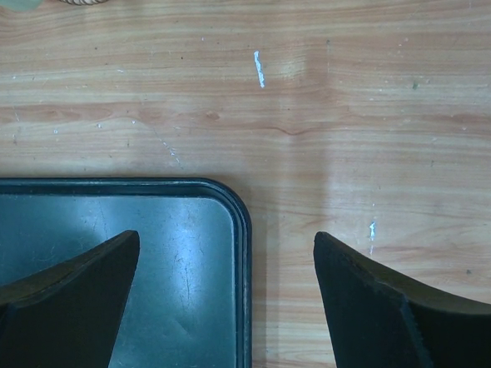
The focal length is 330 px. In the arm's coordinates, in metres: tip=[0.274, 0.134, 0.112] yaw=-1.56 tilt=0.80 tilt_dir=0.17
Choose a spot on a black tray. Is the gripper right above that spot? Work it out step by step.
Black tray: pixel (183, 347)
Spot straight below the gripper: (246, 218)
Error right in the picture ~ -0.054 m
Error up in the picture ~ -0.112 m
Picture right, in the arm's axes = (cos(yaw), sin(yaw)) = (cos(-1.56), sin(-1.56)) = (0.011, -1.000)
Picture up, in the arm's axes = (-sin(yaw), cos(yaw)) = (1.000, 0.011)
Move = error right * picture right + error up * picture up = -0.054 * (0.011, -1.000) + (-0.112) * (1.000, 0.011) = (-0.113, 0.053) m
New position = tip + move = (0.274, 0.134) + (-0.113, 0.053) = (0.161, 0.187) m
Distance to move = sqrt((-0.113)**2 + 0.053**2) = 0.125 m
Lined up (within 0.02 m)? 0.125 >= 0.02, so no
